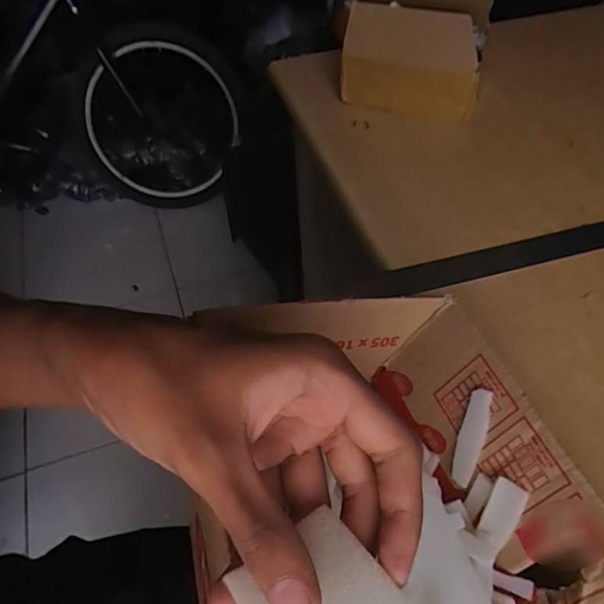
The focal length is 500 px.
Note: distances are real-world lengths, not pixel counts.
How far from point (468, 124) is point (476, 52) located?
6.6cm

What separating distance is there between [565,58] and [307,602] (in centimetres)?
68.5

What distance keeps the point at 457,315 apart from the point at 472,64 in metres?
0.304

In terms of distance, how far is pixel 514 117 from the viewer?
529mm

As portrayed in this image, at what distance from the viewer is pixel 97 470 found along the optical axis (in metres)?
1.086

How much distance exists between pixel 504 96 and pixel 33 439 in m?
1.069

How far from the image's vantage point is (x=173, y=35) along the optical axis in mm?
1262

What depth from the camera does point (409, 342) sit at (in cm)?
33.3

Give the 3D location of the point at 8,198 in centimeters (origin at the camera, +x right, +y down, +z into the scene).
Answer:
(-87.3, -30.4, 155.8)

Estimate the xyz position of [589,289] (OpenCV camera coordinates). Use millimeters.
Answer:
(220, -9, 376)

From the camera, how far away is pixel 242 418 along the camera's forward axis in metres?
0.165

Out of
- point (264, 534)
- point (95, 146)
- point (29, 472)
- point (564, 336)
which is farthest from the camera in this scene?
point (95, 146)

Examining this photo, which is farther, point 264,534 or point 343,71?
point 343,71

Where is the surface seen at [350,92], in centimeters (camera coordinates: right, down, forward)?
(5.3, -22.5, 55.3)

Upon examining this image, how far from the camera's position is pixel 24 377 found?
22.6 centimetres

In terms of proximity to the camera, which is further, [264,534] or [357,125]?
[357,125]

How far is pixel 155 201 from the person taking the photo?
158.1 cm

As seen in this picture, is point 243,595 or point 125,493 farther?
point 125,493

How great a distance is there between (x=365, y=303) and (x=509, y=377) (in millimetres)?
93

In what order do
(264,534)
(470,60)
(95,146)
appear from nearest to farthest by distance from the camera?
(264,534) → (470,60) → (95,146)

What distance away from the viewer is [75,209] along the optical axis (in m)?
1.586

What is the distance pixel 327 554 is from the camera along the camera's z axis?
165 millimetres

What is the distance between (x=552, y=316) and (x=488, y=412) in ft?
0.421
